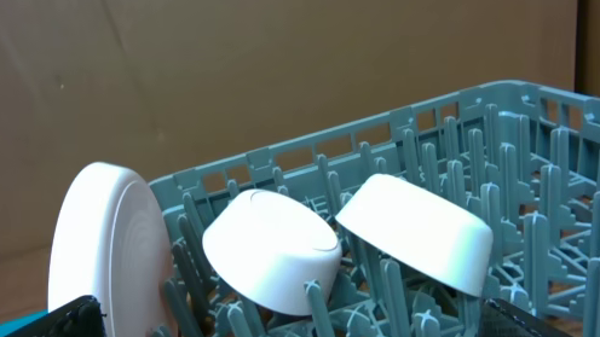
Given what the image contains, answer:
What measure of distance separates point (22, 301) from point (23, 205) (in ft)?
0.58

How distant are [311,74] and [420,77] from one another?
16.5 centimetres

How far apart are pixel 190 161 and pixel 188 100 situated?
0.312ft

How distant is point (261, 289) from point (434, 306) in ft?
0.42

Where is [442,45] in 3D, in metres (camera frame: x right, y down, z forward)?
(0.207, -0.180, 0.580)

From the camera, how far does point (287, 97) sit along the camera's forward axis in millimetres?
584

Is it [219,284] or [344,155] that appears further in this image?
[344,155]

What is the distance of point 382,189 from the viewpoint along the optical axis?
0.960 feet

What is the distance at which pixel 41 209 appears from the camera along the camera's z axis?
0.61m

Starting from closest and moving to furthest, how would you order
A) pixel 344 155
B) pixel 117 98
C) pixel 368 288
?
pixel 368 288, pixel 344 155, pixel 117 98

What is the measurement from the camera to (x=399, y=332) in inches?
10.90

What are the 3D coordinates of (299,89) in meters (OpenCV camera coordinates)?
(-0.001, -0.116, 0.582)

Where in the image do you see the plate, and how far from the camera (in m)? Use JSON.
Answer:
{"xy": [105, 249], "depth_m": 0.224}

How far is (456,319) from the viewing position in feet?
0.96

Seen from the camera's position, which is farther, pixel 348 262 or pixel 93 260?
pixel 348 262

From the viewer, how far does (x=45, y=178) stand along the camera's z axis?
0.59 meters

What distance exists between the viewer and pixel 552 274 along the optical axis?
31.0cm

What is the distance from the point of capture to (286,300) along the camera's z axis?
0.28m
